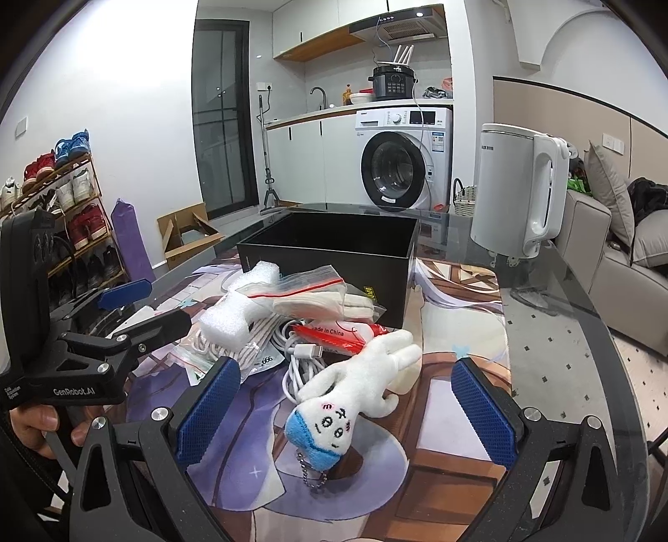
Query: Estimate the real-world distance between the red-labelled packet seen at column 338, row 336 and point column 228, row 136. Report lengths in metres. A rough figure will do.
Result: approx. 2.46 metres
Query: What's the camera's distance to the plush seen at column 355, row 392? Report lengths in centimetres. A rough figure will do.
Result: approx. 14 centimetres
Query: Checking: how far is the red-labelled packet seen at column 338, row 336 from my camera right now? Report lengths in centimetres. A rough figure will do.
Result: approx. 17 centimetres
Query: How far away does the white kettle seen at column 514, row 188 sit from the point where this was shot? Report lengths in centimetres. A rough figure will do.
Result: approx. 32 centimetres
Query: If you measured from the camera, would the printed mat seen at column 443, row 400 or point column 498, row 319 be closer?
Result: the printed mat seen at column 443, row 400
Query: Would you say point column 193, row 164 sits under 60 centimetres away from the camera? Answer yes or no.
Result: no
